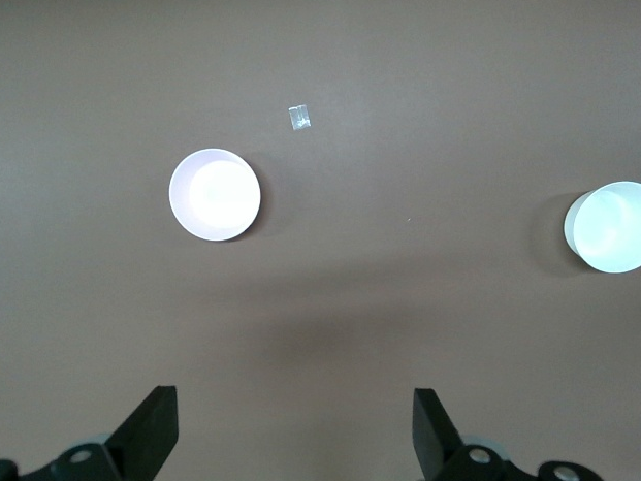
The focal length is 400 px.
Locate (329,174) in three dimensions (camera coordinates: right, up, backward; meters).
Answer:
(0.013, 0.090, -0.550)

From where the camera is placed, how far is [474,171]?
0.54 m

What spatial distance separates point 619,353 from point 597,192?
0.26 meters

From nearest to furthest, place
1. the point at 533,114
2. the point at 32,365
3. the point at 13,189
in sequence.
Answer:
1. the point at 533,114
2. the point at 13,189
3. the point at 32,365

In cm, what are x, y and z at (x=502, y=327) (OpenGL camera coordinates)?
(26.3, -12.6, -57.4)

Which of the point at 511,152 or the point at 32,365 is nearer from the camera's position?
the point at 511,152

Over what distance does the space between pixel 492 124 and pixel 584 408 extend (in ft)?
1.45

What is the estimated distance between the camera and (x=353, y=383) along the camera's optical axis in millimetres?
593

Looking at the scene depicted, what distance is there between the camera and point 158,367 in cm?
60.0

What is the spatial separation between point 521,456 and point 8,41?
94.0cm

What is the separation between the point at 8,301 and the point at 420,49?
0.69m

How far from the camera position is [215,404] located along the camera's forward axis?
606 mm

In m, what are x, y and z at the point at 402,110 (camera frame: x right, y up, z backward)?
(0.109, 0.172, -0.533)

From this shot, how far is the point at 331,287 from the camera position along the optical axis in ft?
1.88

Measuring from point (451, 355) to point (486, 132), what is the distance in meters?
0.32

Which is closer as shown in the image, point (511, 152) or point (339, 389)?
point (511, 152)

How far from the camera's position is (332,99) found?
21.02 inches

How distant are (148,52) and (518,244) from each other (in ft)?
1.86

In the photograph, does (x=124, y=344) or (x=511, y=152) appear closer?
(x=511, y=152)

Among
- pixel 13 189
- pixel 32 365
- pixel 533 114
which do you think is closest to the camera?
pixel 533 114

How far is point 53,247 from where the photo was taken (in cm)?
57.7

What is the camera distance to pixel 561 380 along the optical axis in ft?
1.91

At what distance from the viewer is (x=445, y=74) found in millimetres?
525
